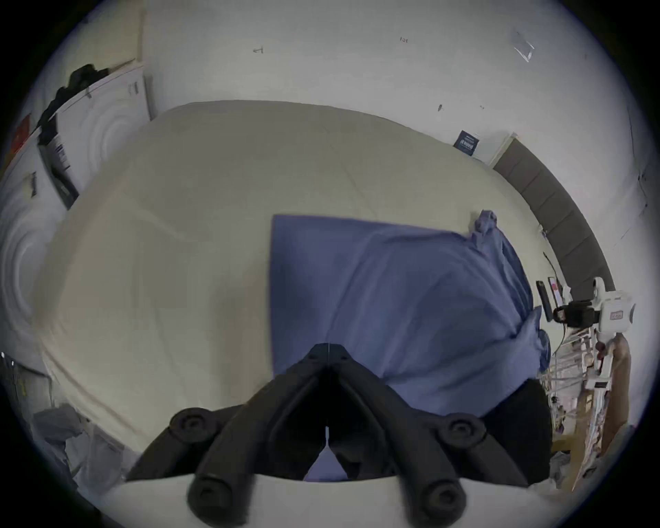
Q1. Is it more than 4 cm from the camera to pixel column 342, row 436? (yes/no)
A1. Yes

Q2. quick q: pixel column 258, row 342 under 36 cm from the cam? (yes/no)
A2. Yes

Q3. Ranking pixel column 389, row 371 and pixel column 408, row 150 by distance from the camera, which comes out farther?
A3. pixel column 408, row 150

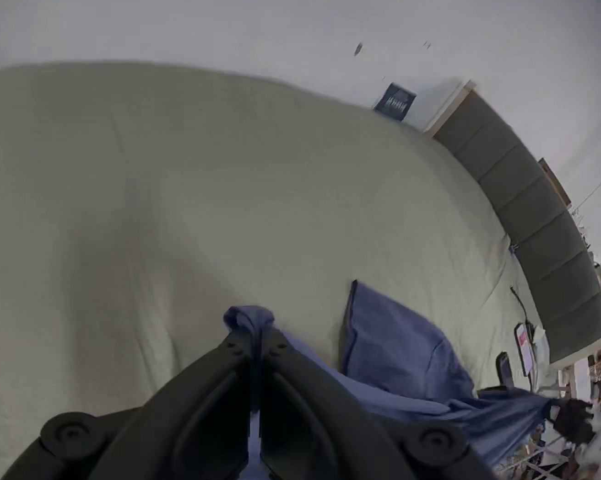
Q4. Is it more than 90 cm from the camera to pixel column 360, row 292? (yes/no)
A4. No

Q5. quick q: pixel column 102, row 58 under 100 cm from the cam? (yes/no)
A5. Yes

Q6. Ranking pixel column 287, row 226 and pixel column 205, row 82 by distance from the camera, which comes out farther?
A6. pixel column 205, row 82

